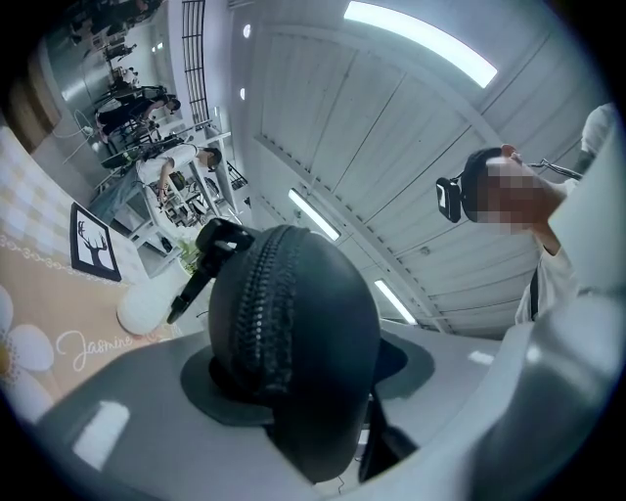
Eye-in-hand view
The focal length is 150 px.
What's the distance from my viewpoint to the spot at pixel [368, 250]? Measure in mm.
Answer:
About 2435mm.
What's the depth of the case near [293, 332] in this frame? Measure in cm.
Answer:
About 6.6cm.
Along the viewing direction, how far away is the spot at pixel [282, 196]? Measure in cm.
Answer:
About 340.2cm.
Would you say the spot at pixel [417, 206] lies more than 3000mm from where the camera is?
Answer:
No.
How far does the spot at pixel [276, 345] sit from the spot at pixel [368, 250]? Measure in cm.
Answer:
About 260.2cm.
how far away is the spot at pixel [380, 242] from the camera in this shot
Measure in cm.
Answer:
About 225.6cm.
